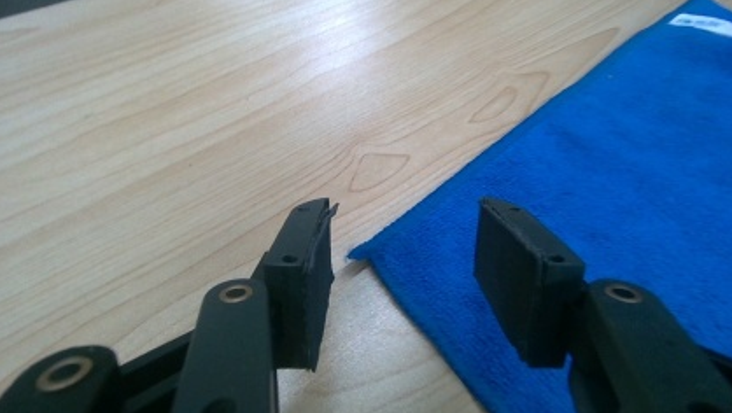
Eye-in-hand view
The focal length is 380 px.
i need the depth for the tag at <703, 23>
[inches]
About 8.7 in
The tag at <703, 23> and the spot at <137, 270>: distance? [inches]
About 12.5 in
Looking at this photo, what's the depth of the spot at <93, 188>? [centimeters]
About 14.5 cm
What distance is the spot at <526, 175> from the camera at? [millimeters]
About 162 mm
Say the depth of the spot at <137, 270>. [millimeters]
About 130 mm
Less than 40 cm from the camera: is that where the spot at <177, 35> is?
Yes
